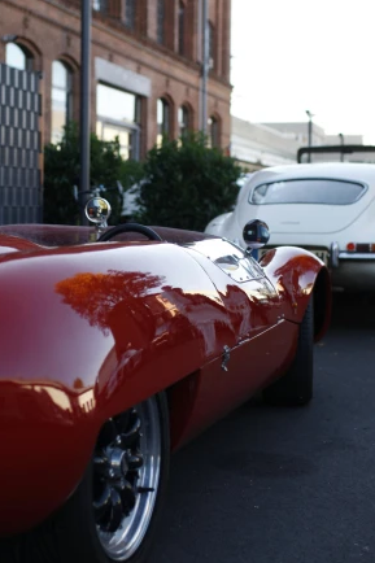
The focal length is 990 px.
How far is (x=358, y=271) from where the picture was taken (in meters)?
8.71

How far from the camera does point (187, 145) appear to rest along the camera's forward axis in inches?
720

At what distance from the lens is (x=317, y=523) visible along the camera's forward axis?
144 inches

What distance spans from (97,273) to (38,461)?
0.68 meters

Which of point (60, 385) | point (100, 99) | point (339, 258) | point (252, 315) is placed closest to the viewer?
point (60, 385)

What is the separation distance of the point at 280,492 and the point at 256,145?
55898mm

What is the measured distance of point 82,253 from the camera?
3.00 metres

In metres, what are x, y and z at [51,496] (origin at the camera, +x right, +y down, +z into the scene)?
(-0.34, 0.54, 2.49)

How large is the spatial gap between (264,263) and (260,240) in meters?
0.12

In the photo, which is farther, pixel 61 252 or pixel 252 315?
pixel 252 315

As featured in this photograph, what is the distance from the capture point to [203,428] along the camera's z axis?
3.68 metres

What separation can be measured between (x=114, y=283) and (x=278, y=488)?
1.57 m

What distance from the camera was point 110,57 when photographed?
28.4 meters

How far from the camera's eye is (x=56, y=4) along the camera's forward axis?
24.3m

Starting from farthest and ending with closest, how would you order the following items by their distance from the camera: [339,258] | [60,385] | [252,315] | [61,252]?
[339,258] > [252,315] > [61,252] > [60,385]

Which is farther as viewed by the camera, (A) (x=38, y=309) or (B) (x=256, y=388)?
(B) (x=256, y=388)

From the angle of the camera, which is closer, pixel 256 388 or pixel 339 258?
pixel 256 388

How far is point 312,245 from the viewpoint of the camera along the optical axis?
28.8ft

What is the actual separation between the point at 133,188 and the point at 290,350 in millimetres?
14006

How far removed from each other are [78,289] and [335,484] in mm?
1898

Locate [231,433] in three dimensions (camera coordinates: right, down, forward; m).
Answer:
(0.22, 0.77, 4.99)

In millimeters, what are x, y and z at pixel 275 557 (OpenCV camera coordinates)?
(292, 914, 3309)

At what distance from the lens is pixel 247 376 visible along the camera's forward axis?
4043 mm
